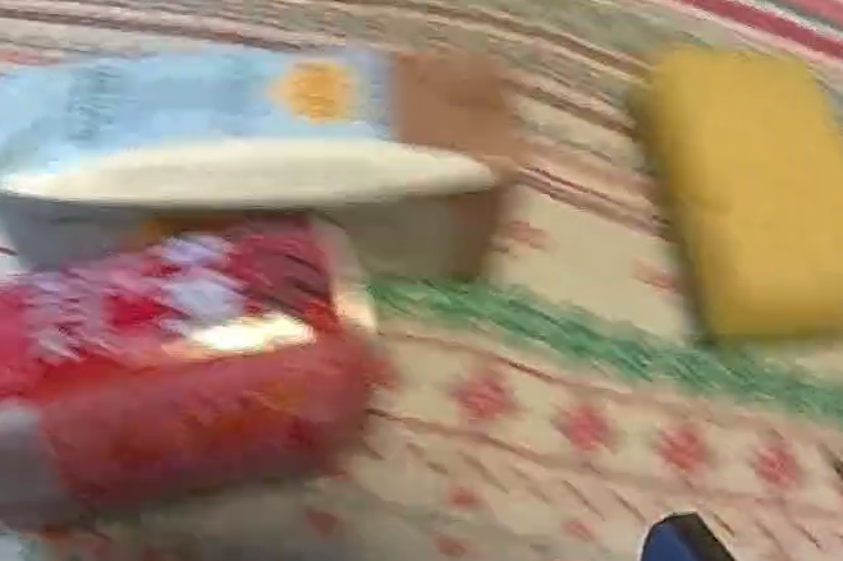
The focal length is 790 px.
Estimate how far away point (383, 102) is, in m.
0.159
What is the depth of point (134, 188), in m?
0.155
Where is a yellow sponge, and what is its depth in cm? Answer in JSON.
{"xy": [775, 216], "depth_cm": 17.8}
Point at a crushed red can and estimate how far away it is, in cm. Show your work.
Pixel: (200, 361)
Edges: (122, 253), (174, 494)
Span in pixels = sqrt((174 - 122)^2 + (494 - 253)^2) = 247 px
Actual span ≈ 4.6 cm
Depth = focal length * actual span / span in pixels = 790 * 4.6 / 247 = 14.7 cm
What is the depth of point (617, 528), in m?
0.168
